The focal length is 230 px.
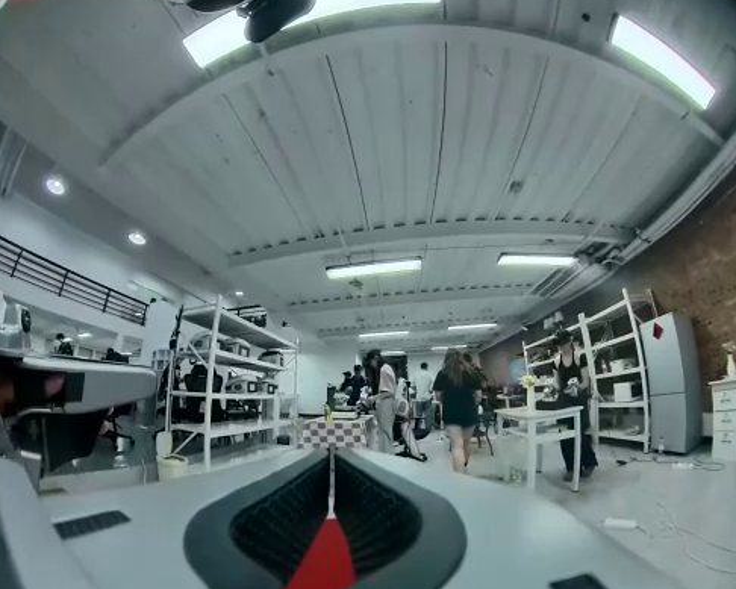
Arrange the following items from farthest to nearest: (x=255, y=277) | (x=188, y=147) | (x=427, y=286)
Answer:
1. (x=427, y=286)
2. (x=255, y=277)
3. (x=188, y=147)

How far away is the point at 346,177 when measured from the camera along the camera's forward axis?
217.1 cm

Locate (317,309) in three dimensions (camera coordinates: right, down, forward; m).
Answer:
(-1.068, 0.311, 4.755)

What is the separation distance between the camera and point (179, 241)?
2.330 m

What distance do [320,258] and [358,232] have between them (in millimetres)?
775

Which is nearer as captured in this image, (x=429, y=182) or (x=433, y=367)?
(x=429, y=182)

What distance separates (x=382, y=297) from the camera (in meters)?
4.733

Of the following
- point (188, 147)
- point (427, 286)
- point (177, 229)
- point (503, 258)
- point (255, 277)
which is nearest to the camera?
point (188, 147)

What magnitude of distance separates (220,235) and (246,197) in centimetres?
80.6

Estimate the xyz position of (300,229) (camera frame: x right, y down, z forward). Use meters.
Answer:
(-0.819, -0.831, 2.775)

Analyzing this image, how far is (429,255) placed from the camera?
11.396ft

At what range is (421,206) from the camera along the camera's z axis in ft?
8.495

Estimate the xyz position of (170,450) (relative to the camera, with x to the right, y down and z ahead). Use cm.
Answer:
(-192.5, 149.6, 140.9)

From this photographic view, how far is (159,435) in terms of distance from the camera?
136.8 cm

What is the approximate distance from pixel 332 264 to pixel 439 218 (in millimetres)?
1676

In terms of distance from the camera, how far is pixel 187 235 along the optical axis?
239.3cm

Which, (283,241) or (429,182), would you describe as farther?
(283,241)

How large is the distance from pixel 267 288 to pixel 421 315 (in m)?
3.422

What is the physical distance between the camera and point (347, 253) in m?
3.035

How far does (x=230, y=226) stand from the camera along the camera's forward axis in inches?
99.20

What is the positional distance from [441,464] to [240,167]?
4.553 m

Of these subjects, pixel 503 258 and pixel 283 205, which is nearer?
pixel 283 205

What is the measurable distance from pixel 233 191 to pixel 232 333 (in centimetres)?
187.4
